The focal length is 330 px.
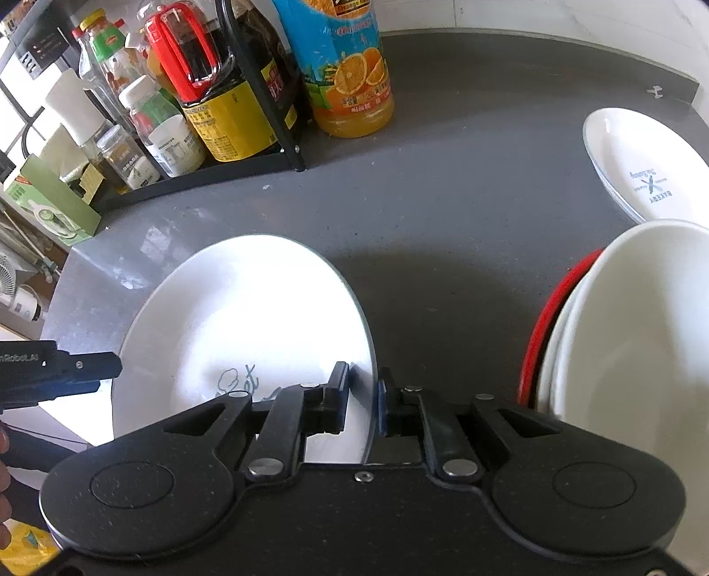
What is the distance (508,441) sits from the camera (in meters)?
0.062

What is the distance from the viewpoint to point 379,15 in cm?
30.2

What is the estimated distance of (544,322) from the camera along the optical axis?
0.394 feet

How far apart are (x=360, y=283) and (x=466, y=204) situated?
0.105 meters

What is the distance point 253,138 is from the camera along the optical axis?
26.6 cm

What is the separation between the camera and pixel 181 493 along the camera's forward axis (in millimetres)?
43

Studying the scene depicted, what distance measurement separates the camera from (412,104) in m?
0.310

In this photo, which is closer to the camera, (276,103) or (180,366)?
(180,366)

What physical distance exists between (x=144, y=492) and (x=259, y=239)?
0.154m

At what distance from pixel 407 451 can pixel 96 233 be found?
48.4cm

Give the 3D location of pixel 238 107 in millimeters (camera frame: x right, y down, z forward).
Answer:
(-109, -158, 234)

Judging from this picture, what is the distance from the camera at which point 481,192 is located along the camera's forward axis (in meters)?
0.248

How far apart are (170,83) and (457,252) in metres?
0.324

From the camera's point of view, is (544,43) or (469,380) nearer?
(469,380)

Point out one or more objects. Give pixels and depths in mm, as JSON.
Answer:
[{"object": "orange juice bottle", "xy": [355, 75], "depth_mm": 234}, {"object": "white plate", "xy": [244, 319], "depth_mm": 198}, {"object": "dark soy-sauce jug", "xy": [217, 102], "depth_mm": 223}]

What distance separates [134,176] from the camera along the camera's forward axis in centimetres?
31.4

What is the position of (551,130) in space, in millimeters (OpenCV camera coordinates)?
(187, -164, 265)

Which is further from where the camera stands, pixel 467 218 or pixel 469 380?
pixel 467 218
